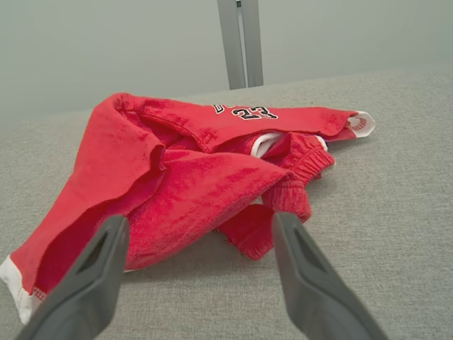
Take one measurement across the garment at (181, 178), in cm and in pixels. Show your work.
Real size: about 28.1 cm
Opposite edges: (47, 214), (373, 127)
Apparent size = sqrt((373 - 47)^2 + (214 - 127)^2) = 337 px
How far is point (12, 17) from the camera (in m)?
0.765
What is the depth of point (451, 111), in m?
0.335
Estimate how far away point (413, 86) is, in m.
0.398
